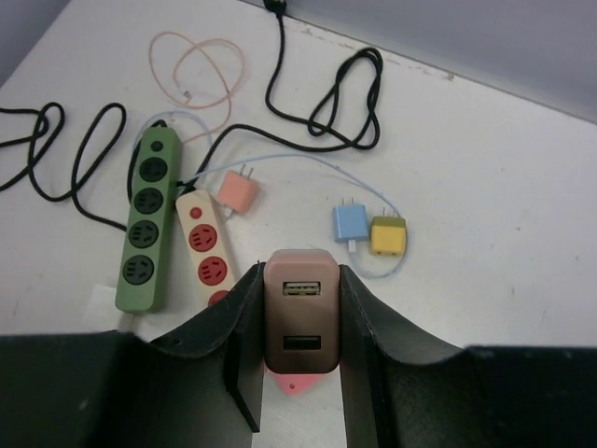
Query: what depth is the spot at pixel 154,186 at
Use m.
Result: 0.469 meters.
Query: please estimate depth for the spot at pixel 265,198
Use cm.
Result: 50.4 centimeters.
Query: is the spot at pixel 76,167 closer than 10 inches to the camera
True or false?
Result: False.
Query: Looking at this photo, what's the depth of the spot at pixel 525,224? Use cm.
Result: 46.5 centimeters.
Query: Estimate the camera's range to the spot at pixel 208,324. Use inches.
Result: 3.4 inches.
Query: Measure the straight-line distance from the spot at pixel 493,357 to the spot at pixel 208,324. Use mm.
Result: 68 millimeters.
